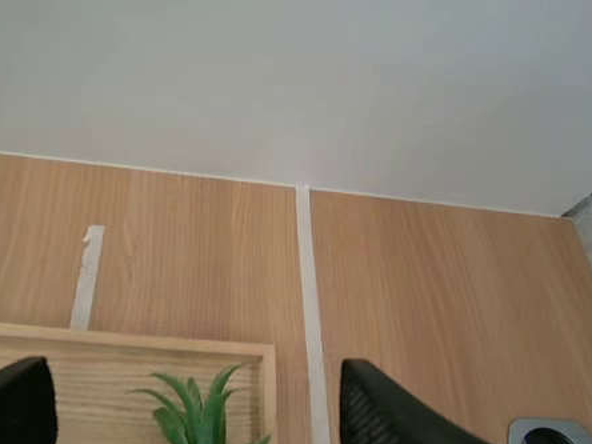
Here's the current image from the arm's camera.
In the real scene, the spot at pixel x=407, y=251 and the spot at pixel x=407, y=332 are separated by 7 cm, point to point.
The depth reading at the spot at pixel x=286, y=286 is 39 cm.
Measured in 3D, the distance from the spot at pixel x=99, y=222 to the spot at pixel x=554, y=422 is 37 cm.
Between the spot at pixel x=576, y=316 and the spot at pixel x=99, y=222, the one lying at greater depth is the spot at pixel x=576, y=316.
